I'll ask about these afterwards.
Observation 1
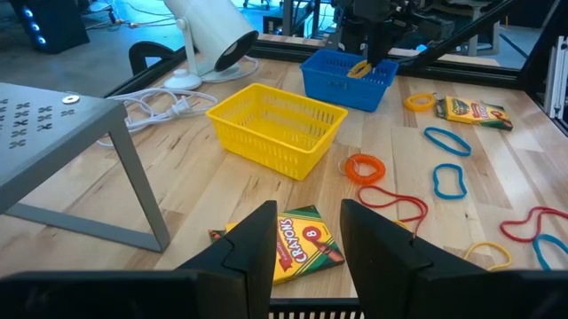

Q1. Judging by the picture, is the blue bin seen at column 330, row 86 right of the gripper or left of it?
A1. right

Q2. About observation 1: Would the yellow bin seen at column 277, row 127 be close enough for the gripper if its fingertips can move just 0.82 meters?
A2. yep

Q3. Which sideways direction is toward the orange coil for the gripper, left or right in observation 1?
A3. right

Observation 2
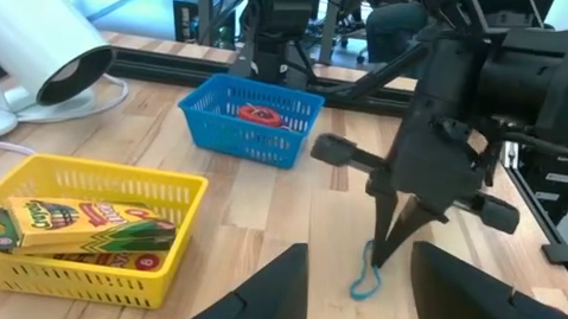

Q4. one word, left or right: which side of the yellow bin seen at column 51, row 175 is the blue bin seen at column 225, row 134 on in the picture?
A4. right

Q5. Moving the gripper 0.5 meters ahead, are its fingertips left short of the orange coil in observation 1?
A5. nope

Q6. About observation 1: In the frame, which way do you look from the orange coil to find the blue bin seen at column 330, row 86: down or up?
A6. up

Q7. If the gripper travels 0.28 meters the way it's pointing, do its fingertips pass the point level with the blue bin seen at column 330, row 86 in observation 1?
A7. nope

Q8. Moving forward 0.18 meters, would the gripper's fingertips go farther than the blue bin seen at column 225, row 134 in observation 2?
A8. nope

